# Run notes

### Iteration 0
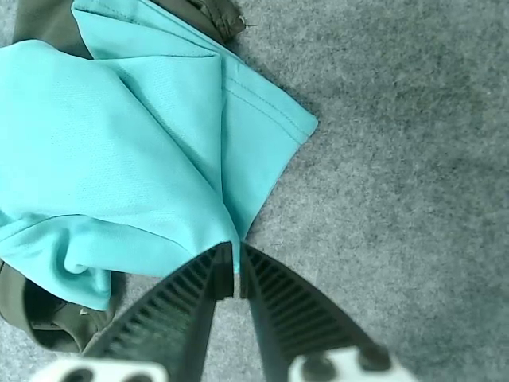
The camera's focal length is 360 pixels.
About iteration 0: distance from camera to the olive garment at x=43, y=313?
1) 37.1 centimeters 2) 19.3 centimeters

2) 19.3 centimeters


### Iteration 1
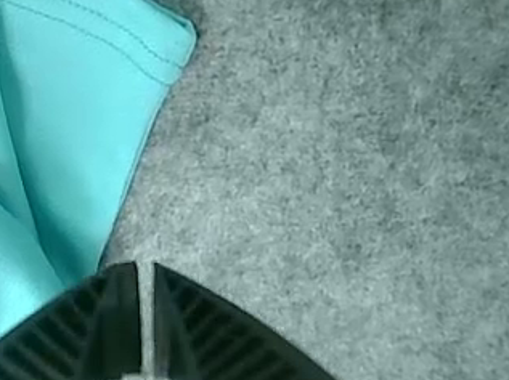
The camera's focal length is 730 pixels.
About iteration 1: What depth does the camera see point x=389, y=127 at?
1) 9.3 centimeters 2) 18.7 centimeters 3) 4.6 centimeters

2) 18.7 centimeters

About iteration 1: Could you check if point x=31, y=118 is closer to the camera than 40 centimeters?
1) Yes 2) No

1) Yes

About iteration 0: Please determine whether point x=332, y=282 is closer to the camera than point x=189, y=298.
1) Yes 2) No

2) No

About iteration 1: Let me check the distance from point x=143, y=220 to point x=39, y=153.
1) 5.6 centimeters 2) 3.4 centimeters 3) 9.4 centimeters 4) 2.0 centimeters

2) 3.4 centimeters

